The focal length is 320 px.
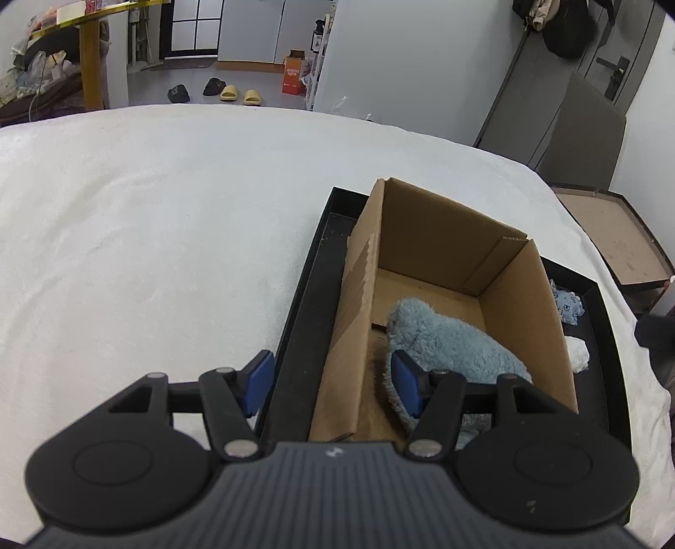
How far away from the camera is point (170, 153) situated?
37.9 centimetres

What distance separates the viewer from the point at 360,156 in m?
0.467

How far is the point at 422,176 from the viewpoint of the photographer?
1.545ft

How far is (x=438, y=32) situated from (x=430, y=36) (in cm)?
4.6

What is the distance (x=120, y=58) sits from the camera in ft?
3.293

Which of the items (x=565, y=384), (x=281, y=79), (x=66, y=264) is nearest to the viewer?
(x=565, y=384)

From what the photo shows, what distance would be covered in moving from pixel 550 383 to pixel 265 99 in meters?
1.995

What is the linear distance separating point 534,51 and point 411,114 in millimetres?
770

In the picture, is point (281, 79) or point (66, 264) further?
point (281, 79)

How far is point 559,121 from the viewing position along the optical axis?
1.932ft

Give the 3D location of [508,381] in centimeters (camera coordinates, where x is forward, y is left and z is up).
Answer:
(8.5, -5.6, -3.2)

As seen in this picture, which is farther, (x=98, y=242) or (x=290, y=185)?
(x=290, y=185)

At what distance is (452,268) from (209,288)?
0.725ft

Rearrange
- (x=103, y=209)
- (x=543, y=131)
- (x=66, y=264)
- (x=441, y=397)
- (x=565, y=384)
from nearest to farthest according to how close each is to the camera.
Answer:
(x=441, y=397) → (x=565, y=384) → (x=66, y=264) → (x=103, y=209) → (x=543, y=131)

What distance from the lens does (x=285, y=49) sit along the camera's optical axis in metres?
1.943

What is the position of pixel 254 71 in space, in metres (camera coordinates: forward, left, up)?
(2.023, 0.633, 1.669)

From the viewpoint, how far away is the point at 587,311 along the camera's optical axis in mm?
345

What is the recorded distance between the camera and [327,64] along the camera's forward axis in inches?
49.93

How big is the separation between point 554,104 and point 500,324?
132.0 cm

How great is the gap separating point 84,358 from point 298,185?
30.7 centimetres

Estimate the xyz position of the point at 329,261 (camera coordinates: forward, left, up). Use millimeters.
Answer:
(297, 5, 19)

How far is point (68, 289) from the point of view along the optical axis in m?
0.217

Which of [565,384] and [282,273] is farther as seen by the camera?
[282,273]
